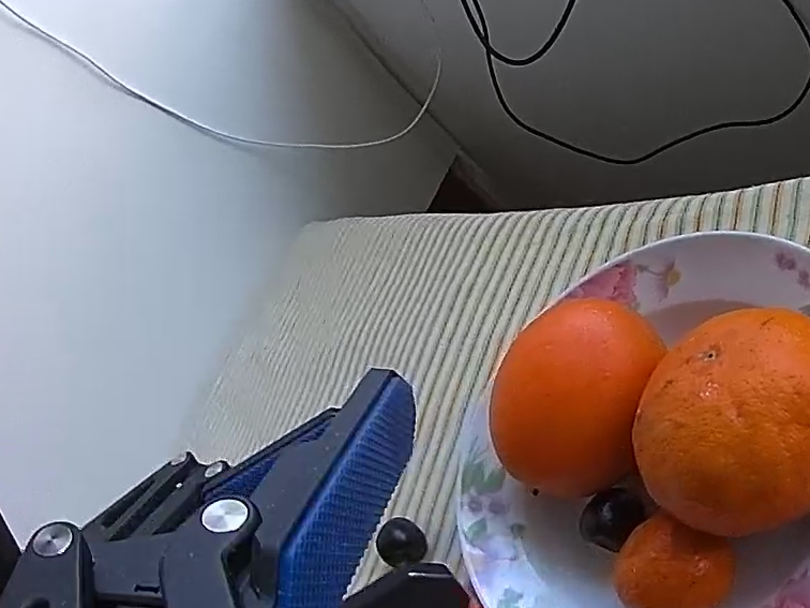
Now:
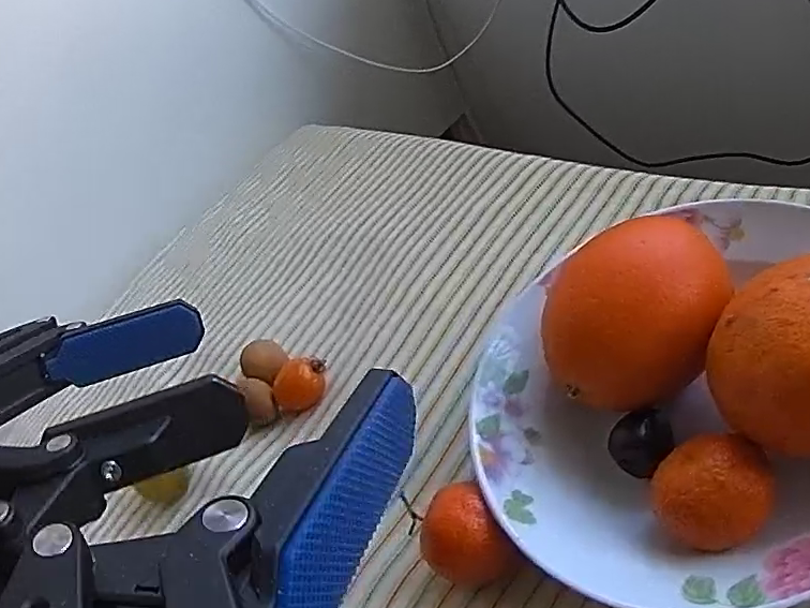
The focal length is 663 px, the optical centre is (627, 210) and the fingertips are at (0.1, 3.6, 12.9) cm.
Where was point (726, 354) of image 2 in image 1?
[638, 454]
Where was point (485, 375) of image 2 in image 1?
[466, 482]
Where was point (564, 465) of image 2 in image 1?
[546, 557]
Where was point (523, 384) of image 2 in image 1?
[501, 481]
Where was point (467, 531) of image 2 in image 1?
out of view
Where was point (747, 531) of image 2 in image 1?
[706, 607]
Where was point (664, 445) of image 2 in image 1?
[629, 526]
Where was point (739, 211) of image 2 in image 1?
[671, 253]
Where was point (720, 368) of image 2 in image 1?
[639, 465]
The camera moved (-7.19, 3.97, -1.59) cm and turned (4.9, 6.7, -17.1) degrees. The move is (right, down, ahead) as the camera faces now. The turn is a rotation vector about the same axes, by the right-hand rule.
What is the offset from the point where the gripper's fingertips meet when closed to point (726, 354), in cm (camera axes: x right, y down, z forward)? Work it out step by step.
Match in image 1: (638, 454)
Lens distortion: small
Without the rotation = (638, 454) rotated by (-4.9, -6.7, 17.1) degrees = (476, 503)
Shift in x = 476 - 726 = -250 px
Pixels from centre = 476 - 627 = -151 px
Depth = (focal length * move right - pixels from centre * move ahead) / shift = (663 * (-7.19) - (-151) * (-1.59)) / (-250) = (-4766.97 - 240.09) / (-250) = -5007.06 / (-250) = 20.0 cm
Right of the camera: about 3.1 cm
Down from the camera: about 4.5 cm
Offset = (right, down, depth) - fingertips = (3.1, 4.5, 20.0) - (0.1, 3.6, 12.9) = (3.0, 0.9, 7.1) cm
Is that point where the fingertips would close? no
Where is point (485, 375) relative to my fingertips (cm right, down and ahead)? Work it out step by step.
Match in image 1: (466, 482)
Lens distortion: too large to triangulate
Depth: about 24.4 cm
Right of the camera: about -5.4 cm
Down from the camera: about 6.3 cm
Offset = (right, down, depth) - fingertips = (-5.4, 6.3, 24.4) - (0.1, 3.6, 12.9) = (-5.5, 2.7, 11.5) cm
Is that point where the fingertips would close? no
